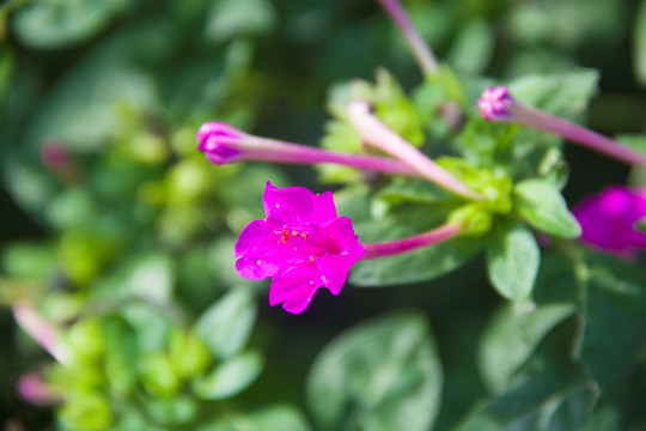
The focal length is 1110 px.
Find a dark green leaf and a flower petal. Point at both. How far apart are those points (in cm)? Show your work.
Dark green leaf: pixel (415, 262), depth ≈ 21.7 cm
Flower petal: pixel (287, 204), depth ≈ 20.3 cm
Difference across the image ≈ 2.7 cm
Depth difference = 21.7 - 20.3 = 1.4 cm
Total distance = sqrt(difference across the image^2 + depth difference^2) = sqrt(2.7^2 + 1.4^2) = 3.0 cm
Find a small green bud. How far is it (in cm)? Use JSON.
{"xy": [471, 219], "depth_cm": 21.5}
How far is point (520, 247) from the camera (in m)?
0.213
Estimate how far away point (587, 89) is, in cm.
22.2
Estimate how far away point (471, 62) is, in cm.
28.7
